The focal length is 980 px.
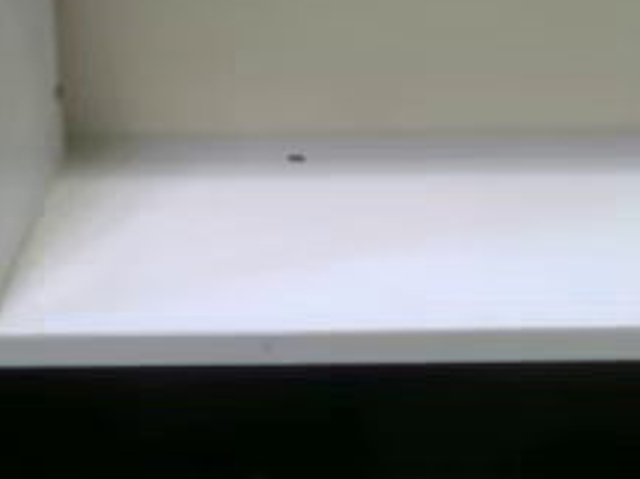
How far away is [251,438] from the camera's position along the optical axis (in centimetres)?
39.0

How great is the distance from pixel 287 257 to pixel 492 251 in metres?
0.08

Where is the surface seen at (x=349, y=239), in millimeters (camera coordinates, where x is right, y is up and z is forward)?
(11, 0, 390)

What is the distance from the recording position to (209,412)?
0.41 m

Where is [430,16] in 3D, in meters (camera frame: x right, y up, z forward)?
(0.050, 0.103, 0.462)

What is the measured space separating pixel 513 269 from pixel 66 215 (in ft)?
0.59

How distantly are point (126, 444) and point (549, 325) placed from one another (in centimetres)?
17.1

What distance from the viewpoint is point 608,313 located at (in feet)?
1.13

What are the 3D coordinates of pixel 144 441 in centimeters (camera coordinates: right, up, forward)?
(-7.2, -8.2, 38.8)

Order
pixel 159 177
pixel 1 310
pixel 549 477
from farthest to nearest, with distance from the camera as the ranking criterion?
pixel 159 177 → pixel 549 477 → pixel 1 310

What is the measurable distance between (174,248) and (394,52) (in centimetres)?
15.7

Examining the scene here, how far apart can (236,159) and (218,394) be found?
11.3cm

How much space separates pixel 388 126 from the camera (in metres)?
0.48

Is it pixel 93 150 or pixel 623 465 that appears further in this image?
pixel 93 150

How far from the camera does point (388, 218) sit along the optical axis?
1.338 ft

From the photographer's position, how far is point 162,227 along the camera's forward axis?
39.6cm

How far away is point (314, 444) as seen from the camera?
1.272ft

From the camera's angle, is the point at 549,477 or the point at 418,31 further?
the point at 418,31

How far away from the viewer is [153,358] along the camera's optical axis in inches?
12.86

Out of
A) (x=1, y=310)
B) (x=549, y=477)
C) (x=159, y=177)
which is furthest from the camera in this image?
(x=159, y=177)

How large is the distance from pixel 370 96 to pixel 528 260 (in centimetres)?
13.5

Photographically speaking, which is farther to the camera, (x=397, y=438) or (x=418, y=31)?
(x=418, y=31)

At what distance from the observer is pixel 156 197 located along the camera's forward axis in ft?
1.38
